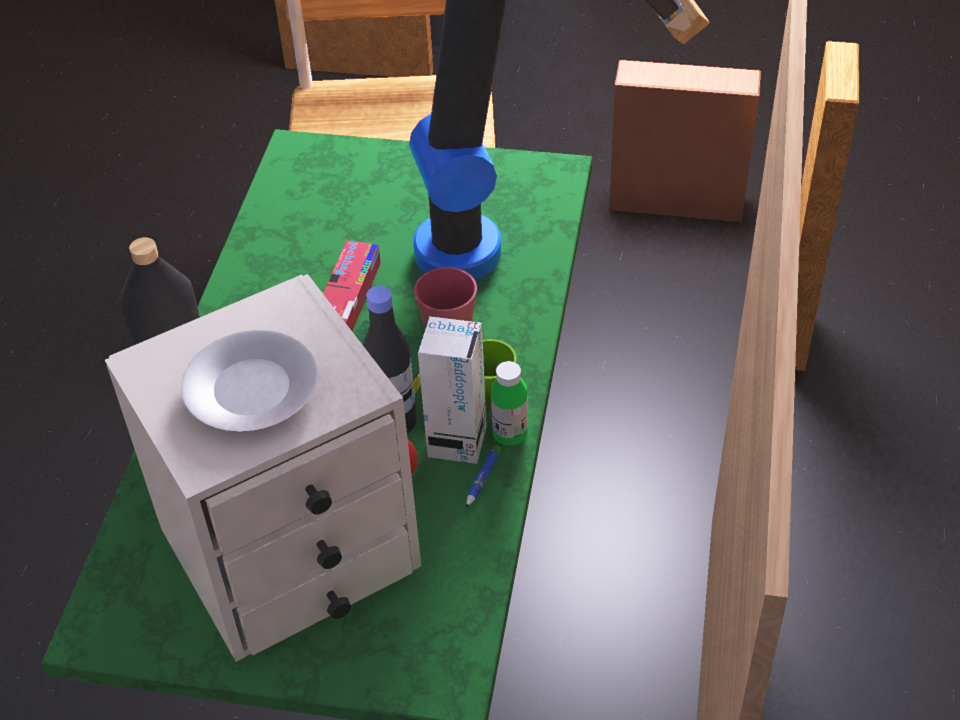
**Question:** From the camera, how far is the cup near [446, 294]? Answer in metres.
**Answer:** 1.94 m.

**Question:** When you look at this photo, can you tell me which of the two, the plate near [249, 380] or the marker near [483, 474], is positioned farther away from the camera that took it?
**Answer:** The marker.

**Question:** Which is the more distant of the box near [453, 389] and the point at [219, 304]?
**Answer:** The point at [219, 304].

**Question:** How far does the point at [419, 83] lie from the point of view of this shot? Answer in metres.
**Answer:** 3.12 m.

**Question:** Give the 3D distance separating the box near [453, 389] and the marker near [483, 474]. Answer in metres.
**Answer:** 0.13 m.

